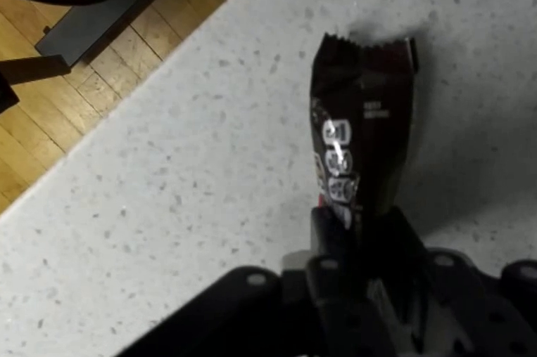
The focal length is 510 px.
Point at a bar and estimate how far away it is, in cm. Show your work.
Location: (364, 126)
Edges: (346, 229), (367, 47)
Size in pixels = sqrt((367 - 346)^2 + (229 - 47)^2) = 183 px
Real size: about 5.2 cm
Distance from the camera = focal length * real size / size in pixels = 510 * 5.2 / 183 = 14.5 cm
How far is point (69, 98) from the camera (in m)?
1.064
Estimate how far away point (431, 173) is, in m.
0.177
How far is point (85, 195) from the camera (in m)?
0.184
